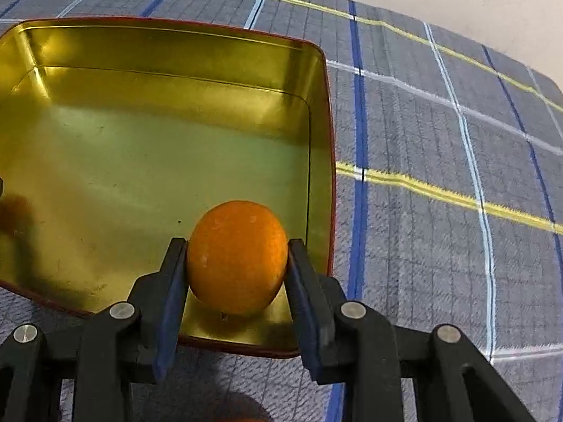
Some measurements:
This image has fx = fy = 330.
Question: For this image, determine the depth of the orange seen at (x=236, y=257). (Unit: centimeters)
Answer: Around 9.9 cm.

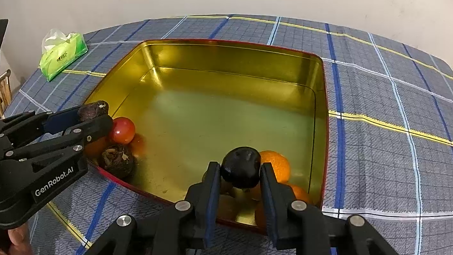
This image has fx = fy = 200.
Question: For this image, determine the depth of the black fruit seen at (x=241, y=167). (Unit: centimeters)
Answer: Around 10.9 cm.

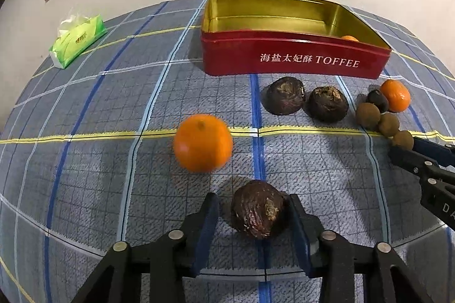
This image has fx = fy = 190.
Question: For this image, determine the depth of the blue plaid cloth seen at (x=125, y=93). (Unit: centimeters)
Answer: Around 17.8 cm.

